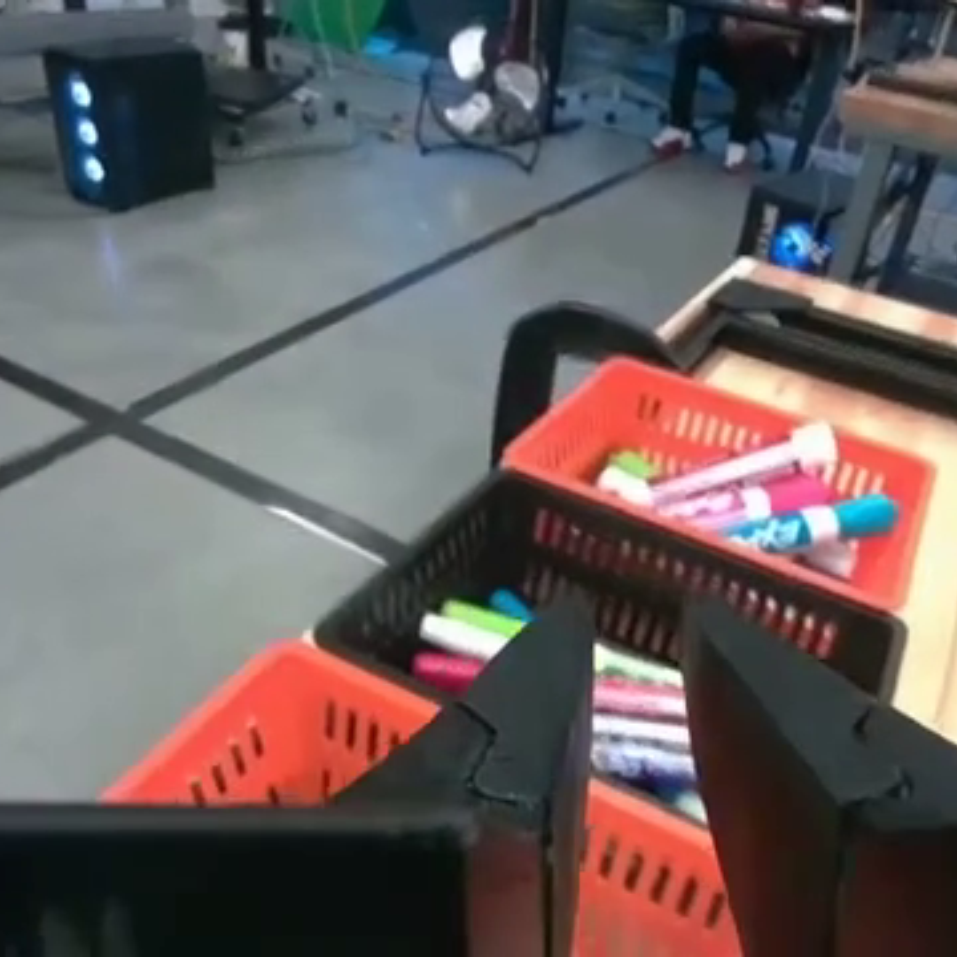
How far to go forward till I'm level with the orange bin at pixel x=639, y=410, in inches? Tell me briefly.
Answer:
11.9 in more.
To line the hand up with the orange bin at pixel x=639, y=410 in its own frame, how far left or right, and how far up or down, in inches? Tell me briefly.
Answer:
Move 1.0 in to the right and 2.0 in down.
